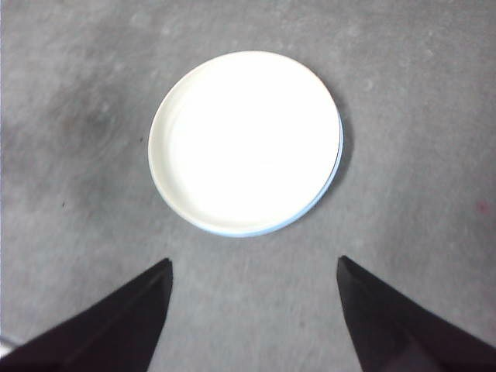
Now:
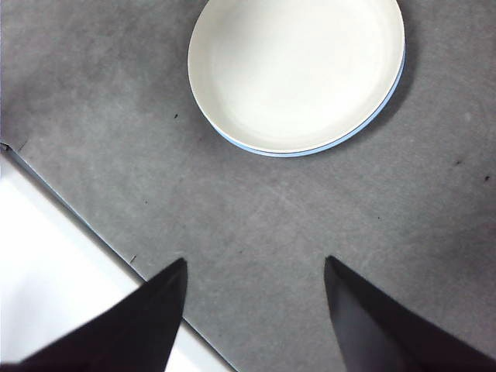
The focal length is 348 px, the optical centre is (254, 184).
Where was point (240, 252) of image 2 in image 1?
hidden
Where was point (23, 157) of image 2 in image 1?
out of view
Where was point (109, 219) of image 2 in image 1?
[19, 318]
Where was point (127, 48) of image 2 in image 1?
[9, 162]
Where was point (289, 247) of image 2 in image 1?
[183, 280]
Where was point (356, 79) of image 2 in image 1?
[199, 131]
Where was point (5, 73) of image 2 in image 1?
out of view
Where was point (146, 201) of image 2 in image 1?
[50, 288]
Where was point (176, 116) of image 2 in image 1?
[63, 204]
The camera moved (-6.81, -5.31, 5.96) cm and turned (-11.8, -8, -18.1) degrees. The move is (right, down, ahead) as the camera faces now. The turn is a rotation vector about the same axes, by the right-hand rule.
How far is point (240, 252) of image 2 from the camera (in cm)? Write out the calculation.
Match in image 1: hidden, so can't triangulate
Depth by eye ≈ 32.8 cm
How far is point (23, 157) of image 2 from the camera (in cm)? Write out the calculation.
Match in image 1: out of view, so can't triangulate
Depth by eye ≈ 43.6 cm
